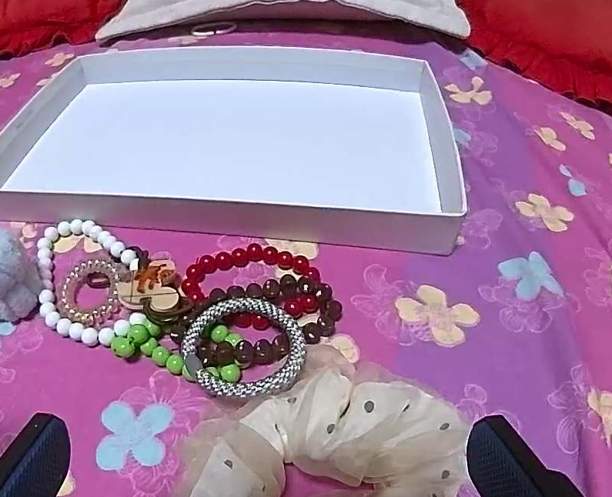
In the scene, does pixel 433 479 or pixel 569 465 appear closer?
pixel 433 479

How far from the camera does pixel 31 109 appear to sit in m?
0.353

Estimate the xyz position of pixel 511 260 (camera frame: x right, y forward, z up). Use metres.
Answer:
(0.128, 0.276, -0.006)

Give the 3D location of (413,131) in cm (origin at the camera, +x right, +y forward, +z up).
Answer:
(8.8, 37.1, 9.5)

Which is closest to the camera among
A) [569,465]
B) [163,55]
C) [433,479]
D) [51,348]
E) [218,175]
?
[433,479]

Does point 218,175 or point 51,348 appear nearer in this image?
point 51,348

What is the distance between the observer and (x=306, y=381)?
0.194 metres

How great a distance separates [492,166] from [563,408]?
19.8cm

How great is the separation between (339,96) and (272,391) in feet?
0.956

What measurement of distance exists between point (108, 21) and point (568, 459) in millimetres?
637

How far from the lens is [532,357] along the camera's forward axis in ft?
0.756

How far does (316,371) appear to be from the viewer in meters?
0.194

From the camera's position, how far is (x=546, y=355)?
0.751 feet

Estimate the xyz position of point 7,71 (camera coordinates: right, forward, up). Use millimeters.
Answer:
(-373, 490, 237)

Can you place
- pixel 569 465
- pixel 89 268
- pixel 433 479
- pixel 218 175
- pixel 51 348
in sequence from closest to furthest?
pixel 433 479
pixel 569 465
pixel 51 348
pixel 89 268
pixel 218 175

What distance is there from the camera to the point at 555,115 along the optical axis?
0.413 m

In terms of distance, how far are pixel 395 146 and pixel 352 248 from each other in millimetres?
116

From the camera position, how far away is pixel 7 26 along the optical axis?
0.512 metres

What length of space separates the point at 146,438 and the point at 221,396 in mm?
44

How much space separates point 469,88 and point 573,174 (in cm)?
13.9

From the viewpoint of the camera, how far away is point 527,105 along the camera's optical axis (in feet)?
1.379

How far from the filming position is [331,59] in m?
0.403

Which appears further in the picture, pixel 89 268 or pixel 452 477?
pixel 89 268
